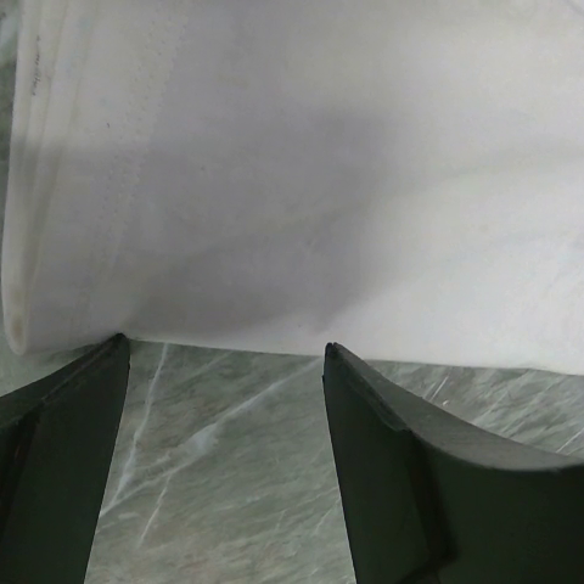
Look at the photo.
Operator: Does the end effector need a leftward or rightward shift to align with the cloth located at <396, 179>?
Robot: right
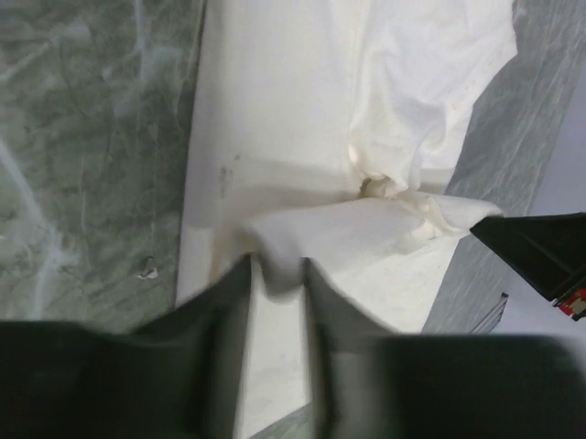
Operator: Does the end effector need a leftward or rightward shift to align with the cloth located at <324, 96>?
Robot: right
